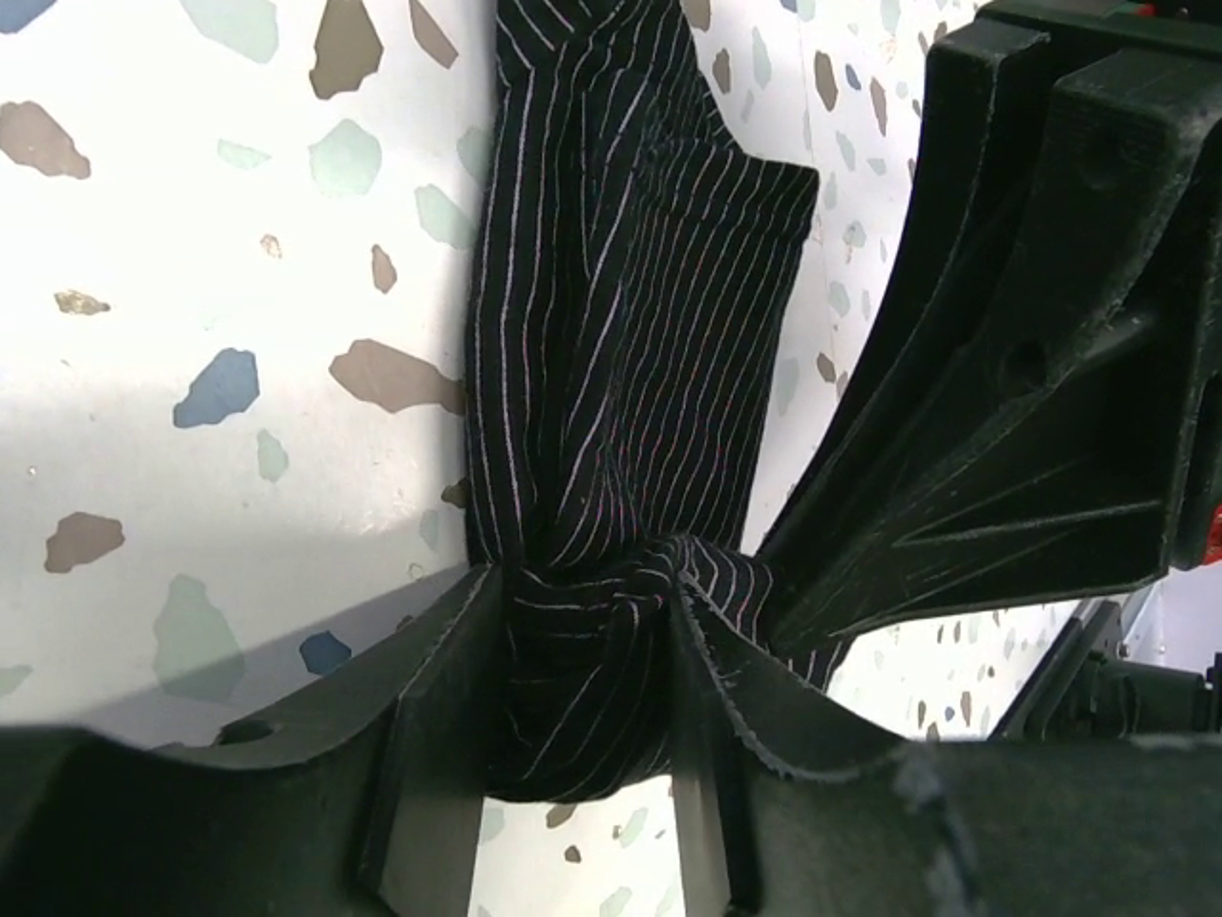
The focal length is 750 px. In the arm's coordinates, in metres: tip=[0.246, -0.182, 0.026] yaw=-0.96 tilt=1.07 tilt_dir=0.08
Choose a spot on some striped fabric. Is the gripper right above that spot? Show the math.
Striped fabric: at (638, 249)
Spot straight below the gripper: (582, 587)
Error right in the picture ≈ 0.026 m
Error up in the picture ≈ 0.075 m
Picture right, in the arm's axes = (cos(yaw), sin(yaw)) = (cos(-0.96), sin(-0.96)) = (0.574, -0.819)
Picture up, in the arm's axes = (-sin(yaw), cos(yaw)) = (0.819, 0.574)
Move = error right * picture right + error up * picture up = 0.026 * (0.574, -0.819) + 0.075 * (0.819, 0.574) = (0.076, 0.022) m
Goal = tip + move = (0.246, -0.182) + (0.076, 0.022) = (0.322, -0.160) m
Distance to move = sqrt(0.076^2 + 0.022^2) = 0.079 m
Lined up (within 0.02 m)? 0.079 >= 0.02, so no
